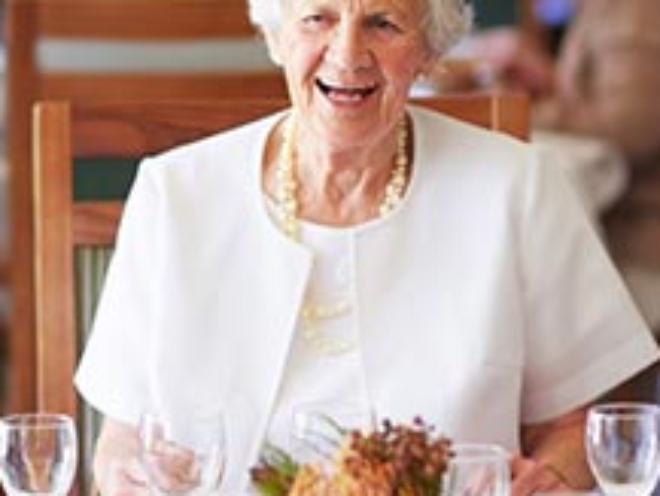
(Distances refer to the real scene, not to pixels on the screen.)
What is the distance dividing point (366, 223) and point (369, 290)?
0.24ft

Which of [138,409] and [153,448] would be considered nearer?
[153,448]

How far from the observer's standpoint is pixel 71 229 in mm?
3248

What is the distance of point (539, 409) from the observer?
3117 millimetres

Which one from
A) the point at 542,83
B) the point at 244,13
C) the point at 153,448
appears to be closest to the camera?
the point at 153,448

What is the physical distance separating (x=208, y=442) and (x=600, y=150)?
285 centimetres

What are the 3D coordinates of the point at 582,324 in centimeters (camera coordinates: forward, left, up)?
(309, -26, -8)

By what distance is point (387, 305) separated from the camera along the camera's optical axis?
121 inches

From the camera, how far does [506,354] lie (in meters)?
3.07

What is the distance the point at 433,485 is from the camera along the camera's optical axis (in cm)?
230

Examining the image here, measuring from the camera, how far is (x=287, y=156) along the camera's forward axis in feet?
10.2

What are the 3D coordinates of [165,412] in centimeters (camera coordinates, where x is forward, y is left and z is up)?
(303, 17, -17)

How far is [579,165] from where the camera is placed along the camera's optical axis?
206 inches

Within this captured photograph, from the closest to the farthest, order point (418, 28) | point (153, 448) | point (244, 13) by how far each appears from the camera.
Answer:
point (153, 448)
point (418, 28)
point (244, 13)

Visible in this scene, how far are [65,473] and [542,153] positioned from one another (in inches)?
32.0

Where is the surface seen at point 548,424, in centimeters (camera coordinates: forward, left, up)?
(313, -23, -19)

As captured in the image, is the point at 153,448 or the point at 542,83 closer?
the point at 153,448

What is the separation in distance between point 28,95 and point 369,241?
1.28 metres

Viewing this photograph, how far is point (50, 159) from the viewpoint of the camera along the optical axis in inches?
128

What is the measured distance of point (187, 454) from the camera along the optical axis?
2.48m

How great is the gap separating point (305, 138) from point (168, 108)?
0.28m

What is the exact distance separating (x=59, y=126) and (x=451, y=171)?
1.53 feet

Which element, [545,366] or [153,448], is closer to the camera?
[153,448]
